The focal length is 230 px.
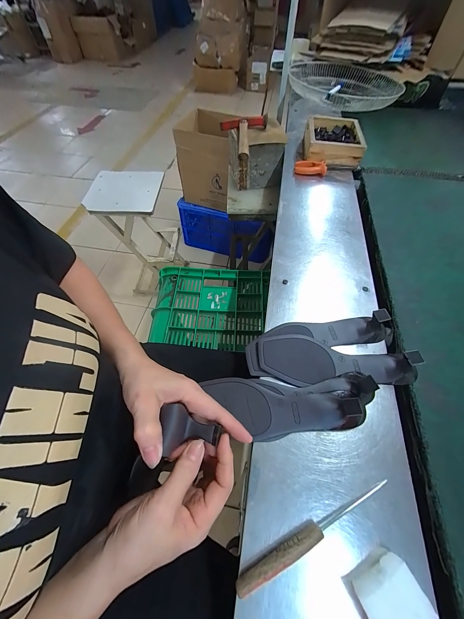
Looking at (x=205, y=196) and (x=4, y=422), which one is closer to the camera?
(x=4, y=422)

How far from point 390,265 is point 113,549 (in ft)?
1.974

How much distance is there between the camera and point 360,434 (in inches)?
12.29

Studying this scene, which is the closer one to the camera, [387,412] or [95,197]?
[387,412]

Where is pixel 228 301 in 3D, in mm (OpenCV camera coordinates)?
(-10, -24, 711)

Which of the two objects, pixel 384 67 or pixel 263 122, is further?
pixel 384 67

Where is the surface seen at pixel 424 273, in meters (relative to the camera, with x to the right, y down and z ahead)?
(0.391, -0.074, 0.477)

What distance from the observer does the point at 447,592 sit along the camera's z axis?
255mm

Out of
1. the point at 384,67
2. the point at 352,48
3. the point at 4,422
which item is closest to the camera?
the point at 4,422

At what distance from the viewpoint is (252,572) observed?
0.775 feet

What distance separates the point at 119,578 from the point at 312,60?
1693mm

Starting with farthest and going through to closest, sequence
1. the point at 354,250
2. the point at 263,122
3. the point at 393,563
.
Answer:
the point at 263,122
the point at 354,250
the point at 393,563

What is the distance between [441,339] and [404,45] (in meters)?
1.428

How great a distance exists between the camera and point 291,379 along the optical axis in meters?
0.347

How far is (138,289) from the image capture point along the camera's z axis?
1472 mm

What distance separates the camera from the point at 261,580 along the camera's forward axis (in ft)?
0.763

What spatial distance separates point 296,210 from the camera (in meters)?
0.571

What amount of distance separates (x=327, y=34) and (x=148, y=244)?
1.395m

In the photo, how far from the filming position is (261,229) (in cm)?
114.1

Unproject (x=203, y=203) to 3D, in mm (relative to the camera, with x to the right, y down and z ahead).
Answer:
(-177, -649, 1431)

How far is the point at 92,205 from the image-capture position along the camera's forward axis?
0.967 m

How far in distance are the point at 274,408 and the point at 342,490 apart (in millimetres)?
117

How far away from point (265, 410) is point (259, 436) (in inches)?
1.26
